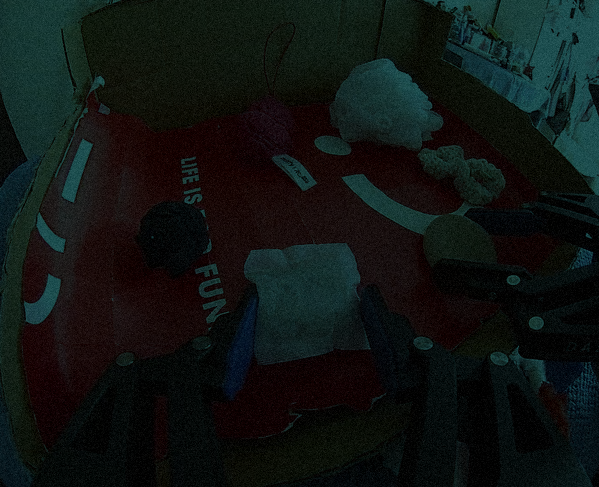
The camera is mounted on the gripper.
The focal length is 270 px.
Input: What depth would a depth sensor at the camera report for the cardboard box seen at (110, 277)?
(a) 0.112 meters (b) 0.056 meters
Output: (a)
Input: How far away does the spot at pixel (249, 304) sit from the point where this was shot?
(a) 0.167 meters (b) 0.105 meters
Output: (b)
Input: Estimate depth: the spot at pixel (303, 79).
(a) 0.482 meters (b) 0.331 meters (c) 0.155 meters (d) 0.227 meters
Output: (d)
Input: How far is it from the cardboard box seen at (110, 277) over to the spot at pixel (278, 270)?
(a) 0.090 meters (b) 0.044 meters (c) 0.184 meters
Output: (a)
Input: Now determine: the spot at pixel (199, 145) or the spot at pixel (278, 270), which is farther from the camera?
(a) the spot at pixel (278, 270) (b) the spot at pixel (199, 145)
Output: (b)
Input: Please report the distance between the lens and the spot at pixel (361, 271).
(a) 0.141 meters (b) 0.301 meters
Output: (a)
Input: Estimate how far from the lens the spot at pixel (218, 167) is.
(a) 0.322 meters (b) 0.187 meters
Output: (b)
